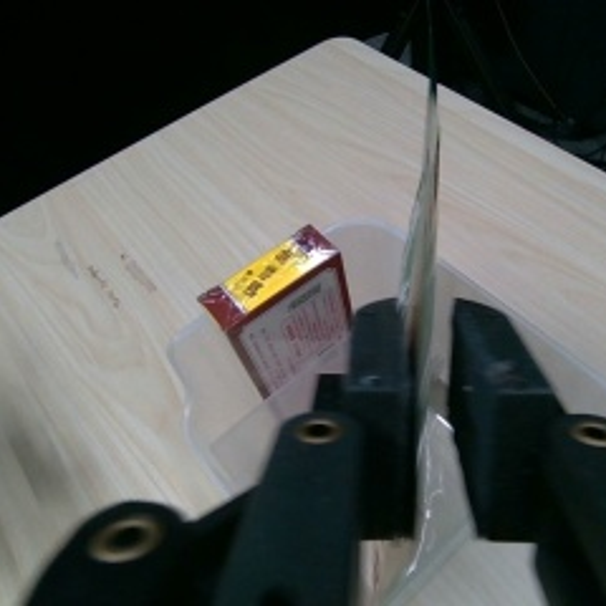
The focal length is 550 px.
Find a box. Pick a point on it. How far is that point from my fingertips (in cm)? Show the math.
Where the fingertips would meet: pixel (414, 335), depth ≈ 11.2 cm
Box: pixel (281, 314), depth ≈ 23.7 cm
Forward = object depth − fingertip depth = 23.7 − 11.2 = 12.5 cm
Right of the fingertips ≈ -4.7 cm
Down from the fingertips ≈ -0.2 cm
Distance = √(forward² + right² + down²) = √(12.5² + (-4.7)² + (-0.2)²) = 13.4 cm
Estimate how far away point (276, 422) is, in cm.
28.8
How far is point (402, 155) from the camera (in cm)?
45.5
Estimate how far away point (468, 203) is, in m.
0.417
